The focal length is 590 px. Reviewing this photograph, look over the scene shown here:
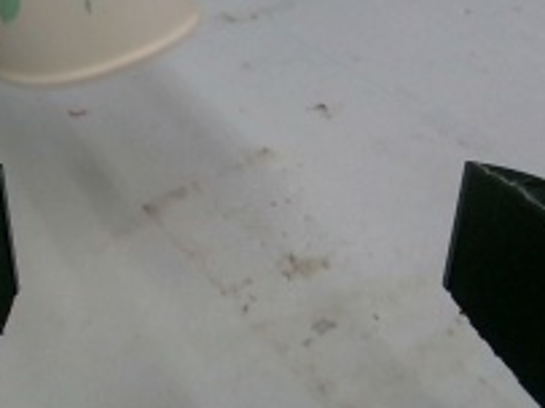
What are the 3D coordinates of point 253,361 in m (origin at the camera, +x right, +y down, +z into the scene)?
(-0.007, 0.058, 0.214)

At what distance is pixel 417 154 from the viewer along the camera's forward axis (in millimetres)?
307

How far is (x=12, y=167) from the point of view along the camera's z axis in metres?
0.287

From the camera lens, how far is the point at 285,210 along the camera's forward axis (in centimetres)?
27.3

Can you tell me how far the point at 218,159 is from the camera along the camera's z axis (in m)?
0.298

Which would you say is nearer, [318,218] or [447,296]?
[447,296]

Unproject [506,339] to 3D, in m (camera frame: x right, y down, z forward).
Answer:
(0.037, 0.022, 0.099)

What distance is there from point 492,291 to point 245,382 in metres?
0.124

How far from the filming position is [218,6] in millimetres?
425

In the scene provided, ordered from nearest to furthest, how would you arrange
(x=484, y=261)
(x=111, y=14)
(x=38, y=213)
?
(x=484, y=261) < (x=111, y=14) < (x=38, y=213)

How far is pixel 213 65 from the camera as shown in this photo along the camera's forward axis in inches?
14.37

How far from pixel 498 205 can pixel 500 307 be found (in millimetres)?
17

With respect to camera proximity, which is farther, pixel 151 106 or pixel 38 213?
pixel 151 106

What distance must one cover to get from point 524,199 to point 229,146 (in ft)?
0.724

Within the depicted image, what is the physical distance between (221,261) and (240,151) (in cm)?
7.6

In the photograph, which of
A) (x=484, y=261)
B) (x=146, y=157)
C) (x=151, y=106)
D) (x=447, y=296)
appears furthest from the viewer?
(x=151, y=106)

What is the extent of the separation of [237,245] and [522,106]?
0.186 m

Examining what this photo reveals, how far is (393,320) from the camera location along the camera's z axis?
231mm

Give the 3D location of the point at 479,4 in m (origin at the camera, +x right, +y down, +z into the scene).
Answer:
(0.139, -0.137, 0.432)

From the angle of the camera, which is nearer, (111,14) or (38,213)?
(111,14)

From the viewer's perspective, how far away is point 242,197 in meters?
0.278

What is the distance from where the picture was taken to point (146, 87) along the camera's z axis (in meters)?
0.345

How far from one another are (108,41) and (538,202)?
12.3 centimetres
